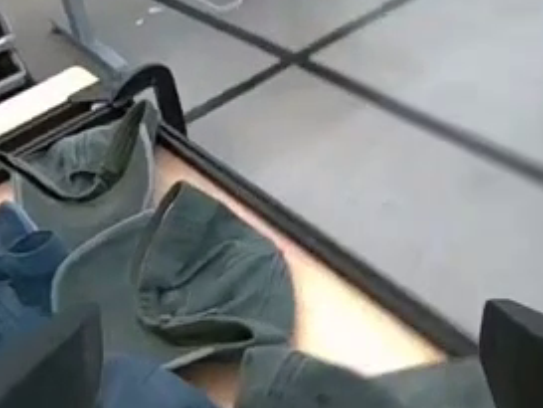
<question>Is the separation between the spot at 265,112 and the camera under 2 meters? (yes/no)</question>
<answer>No.</answer>
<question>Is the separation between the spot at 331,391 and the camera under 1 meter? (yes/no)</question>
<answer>Yes.</answer>
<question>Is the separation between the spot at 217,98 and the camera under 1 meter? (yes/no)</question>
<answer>No.</answer>
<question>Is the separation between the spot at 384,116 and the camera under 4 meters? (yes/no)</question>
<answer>Yes.</answer>
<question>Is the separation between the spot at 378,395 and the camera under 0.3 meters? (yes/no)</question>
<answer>No.</answer>
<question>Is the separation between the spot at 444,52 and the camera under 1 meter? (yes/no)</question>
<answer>No.</answer>
